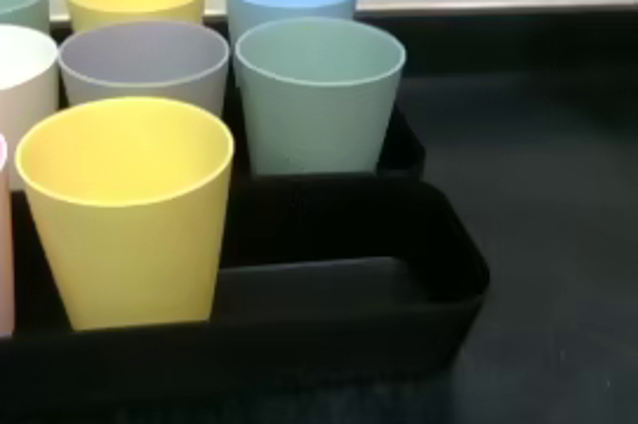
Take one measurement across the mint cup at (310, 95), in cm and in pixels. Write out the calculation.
Real size ≈ 7.1 cm
Endpoints: (243, 95), (394, 95)
Size in pixels = 394 − 243 = 151 px
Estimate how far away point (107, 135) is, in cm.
32.1
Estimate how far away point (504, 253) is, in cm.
39.2
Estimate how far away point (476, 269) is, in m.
0.310
